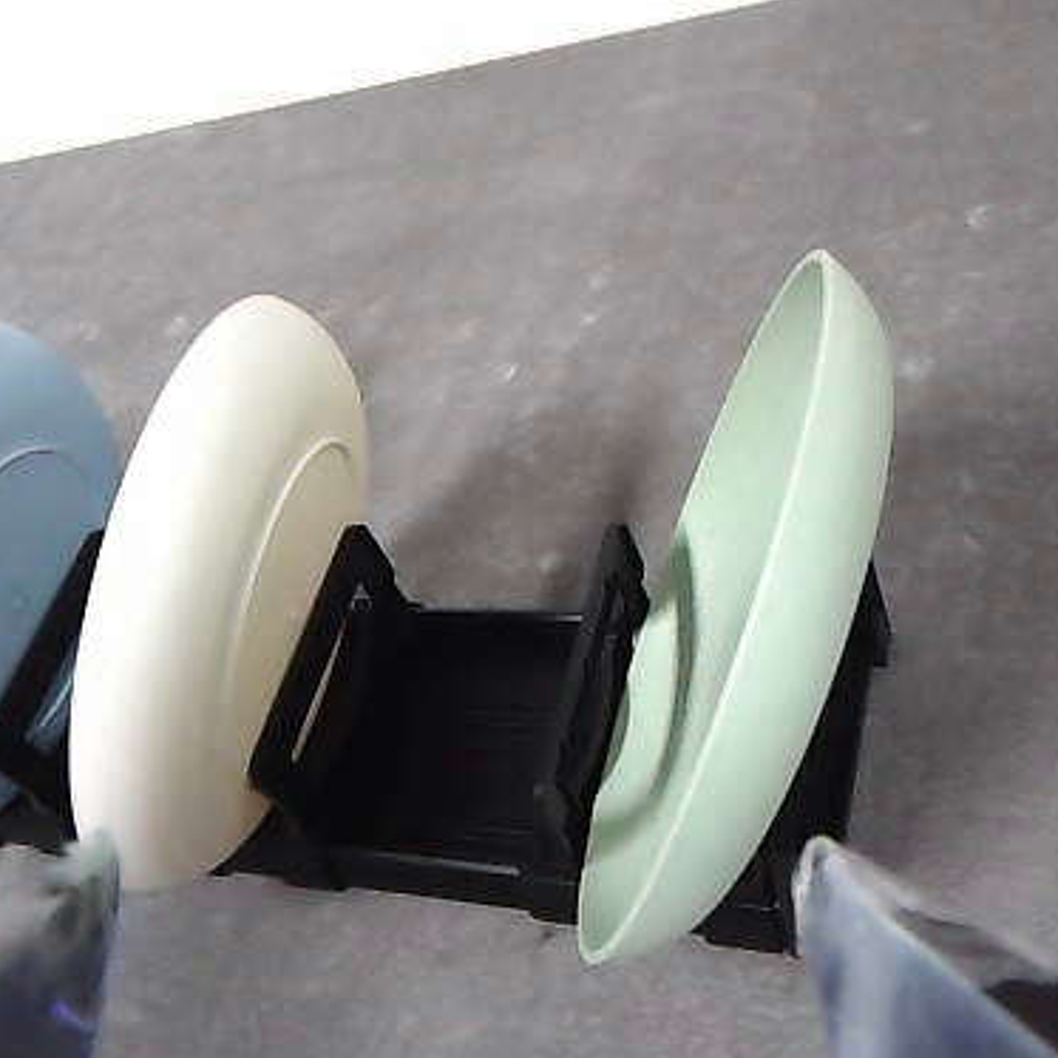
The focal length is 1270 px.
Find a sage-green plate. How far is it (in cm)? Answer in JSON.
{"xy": [804, 429], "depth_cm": 26.1}
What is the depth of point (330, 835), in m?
0.455
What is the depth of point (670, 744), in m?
0.427
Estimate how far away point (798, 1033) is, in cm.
37.4
